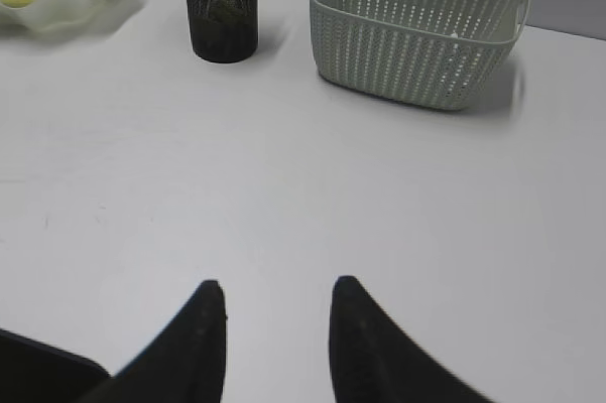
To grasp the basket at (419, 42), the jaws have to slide right.
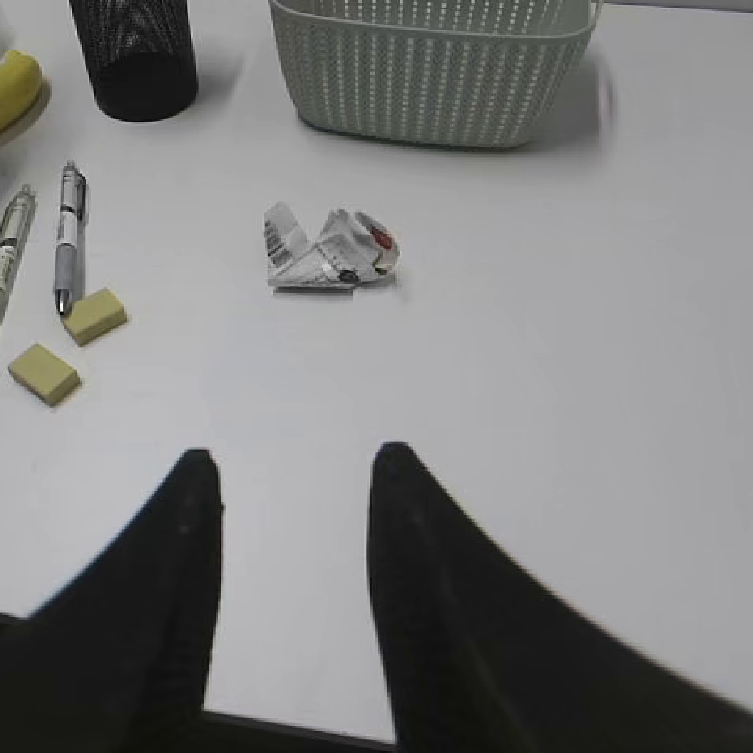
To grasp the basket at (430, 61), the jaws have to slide right.
